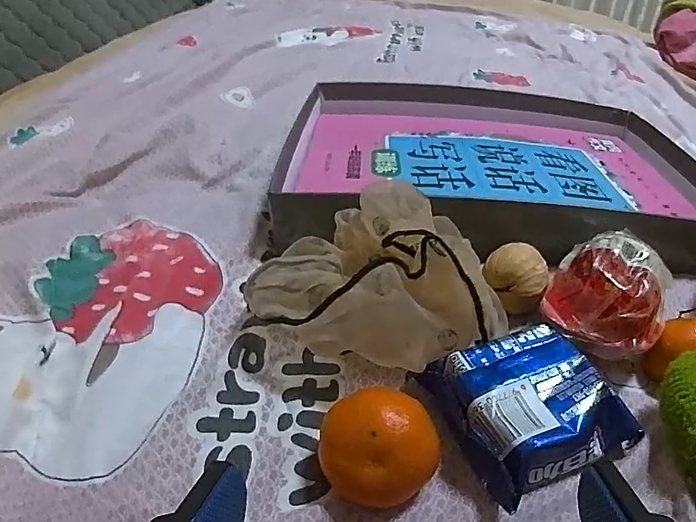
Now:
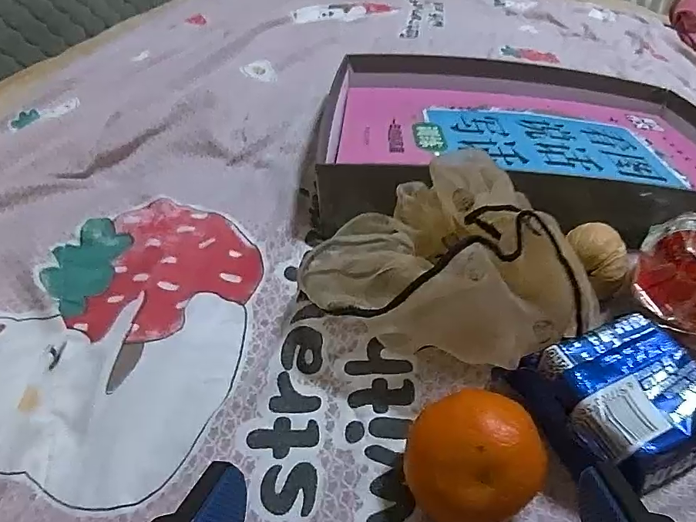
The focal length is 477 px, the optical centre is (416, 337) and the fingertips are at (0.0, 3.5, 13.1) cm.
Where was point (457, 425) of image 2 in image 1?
[359, 416]
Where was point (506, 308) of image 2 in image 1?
[413, 319]
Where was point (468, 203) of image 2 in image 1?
[384, 229]
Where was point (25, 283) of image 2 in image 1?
[21, 290]
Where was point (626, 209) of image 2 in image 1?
[556, 229]
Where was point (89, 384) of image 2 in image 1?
[72, 378]
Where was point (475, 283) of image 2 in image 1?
[382, 297]
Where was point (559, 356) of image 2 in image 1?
[459, 361]
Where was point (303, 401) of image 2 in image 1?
[244, 395]
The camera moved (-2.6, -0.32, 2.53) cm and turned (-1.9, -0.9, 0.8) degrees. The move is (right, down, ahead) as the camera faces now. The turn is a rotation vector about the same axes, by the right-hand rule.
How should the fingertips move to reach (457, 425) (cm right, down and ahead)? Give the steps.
Same point in image 1: (359, 416)
Lens distortion: small
Corrected for the turn = (359, 416) rotated by (1.9, 0.9, -0.8) degrees = (368, 400)
Parallax in x = 368 - 457 = -89 px
Pixels from centre = 368 - 416 = -48 px
Depth = (focal length * move right - pixels from centre * move ahead) / parallax = (477 * (-2.6) - (-48) * 2.53) / (-89) = (-1240.2 - (-121.44)) / (-89) = -1118.76 / (-89) = 12.6 cm
Right of the camera = (x - centre x) * depth / focal length = (457 - 416) * 12.6 / 477 = 1.1 cm
Down from the camera = (y - centre y) * depth / focal length = (425 - 337) * 12.6 / 477 = 2.3 cm
From the fingertips = (right, down, depth) - fingertips = (1.1, 2.3, 12.6) - (0.0, 3.5, 13.1) = (1.1, -1.2, -0.5) cm
Would the fingertips close on that exact spot? maybe
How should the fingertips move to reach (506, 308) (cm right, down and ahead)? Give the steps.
Same point in image 1: (413, 319)
Lens distortion: small
Corrected for the turn = (413, 319) rotated by (1.9, 0.9, -0.8) degrees = (420, 303)
Parallax in x = 420 - 506 = -86 px
Pixels from centre = 420 - 416 = 4 px
Depth = (focal length * move right - pixels from centre * move ahead) / parallax = (477 * (-2.6) - 4 * 2.53) / (-86) = (-1240.2 - 10.12) / (-86) = -1250.32 / (-86) = 14.5 cm
Right of the camera = (x - centre x) * depth / focal length = (506 - 416) * 14.5 / 477 = 2.7 cm
Down from the camera = (y - centre y) * depth / focal length = (308 - 337) * 14.5 / 477 = -0.9 cm
From the fingertips = (right, down, depth) - fingertips = (2.7, -0.9, 14.5) - (0.0, 3.5, 13.1) = (2.7, -4.4, 1.4) cm
Would the fingertips close on that exact spot? no
